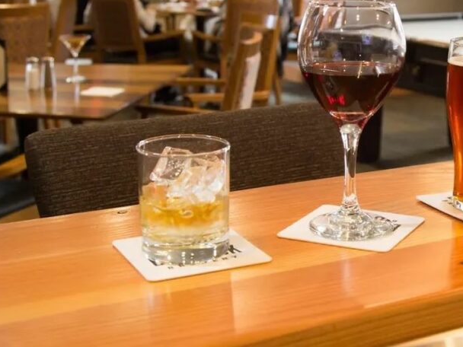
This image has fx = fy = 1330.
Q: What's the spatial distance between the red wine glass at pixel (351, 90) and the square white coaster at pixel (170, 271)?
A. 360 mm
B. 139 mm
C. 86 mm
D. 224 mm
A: D
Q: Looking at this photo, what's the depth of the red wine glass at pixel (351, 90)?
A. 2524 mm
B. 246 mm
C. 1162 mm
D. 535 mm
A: C
